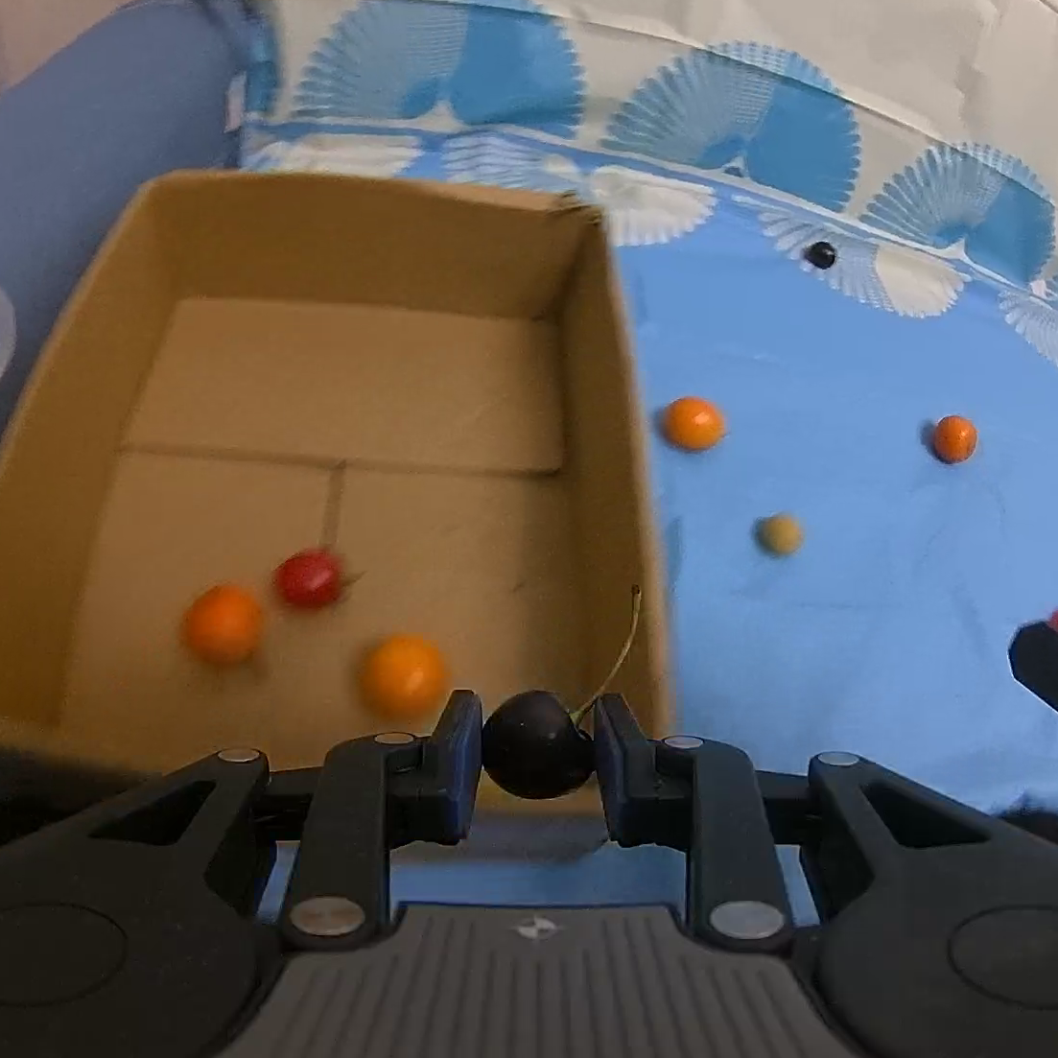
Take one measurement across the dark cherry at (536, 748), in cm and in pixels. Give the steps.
Real size ≈ 1.9 cm
Endpoints: (496, 783), (573, 719)
Apparent size = √((573 - 496)² + (783 - 719)²) = 100 px
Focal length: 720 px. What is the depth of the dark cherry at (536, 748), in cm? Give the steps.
Distance from the camera = focal length · real size / apparent size = 720 · 1.9 / 100 = 13.7 cm
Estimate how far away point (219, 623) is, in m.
0.298
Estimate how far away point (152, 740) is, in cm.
29.3
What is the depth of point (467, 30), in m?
0.525
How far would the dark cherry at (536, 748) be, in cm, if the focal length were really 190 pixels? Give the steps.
Distance from the camera = focal length · real size / apparent size = 190 · 1.9 / 100 = 3.6 cm
